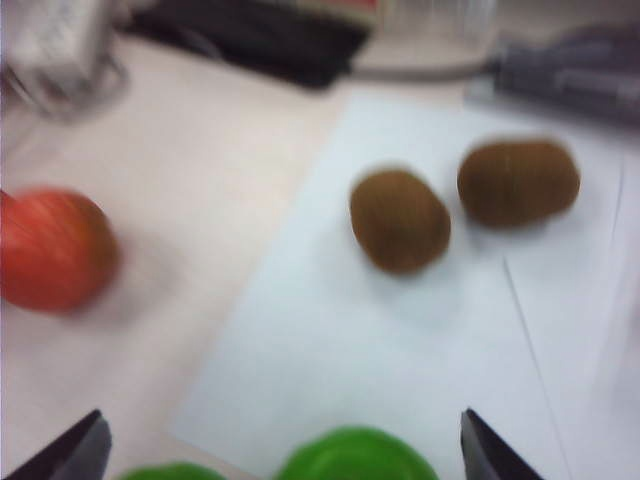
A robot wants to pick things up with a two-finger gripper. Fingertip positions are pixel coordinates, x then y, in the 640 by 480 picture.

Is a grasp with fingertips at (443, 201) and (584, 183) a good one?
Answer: Yes

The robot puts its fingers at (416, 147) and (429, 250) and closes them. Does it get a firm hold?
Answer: No

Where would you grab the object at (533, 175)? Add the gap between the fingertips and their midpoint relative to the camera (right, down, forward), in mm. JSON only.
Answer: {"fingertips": [[442, 179], [587, 203]], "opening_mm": 89, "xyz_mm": [121, -31, 297]}

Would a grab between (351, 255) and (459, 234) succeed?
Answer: Yes

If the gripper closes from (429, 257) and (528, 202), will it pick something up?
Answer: No

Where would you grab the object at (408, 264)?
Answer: [[340, 246], [449, 206]]

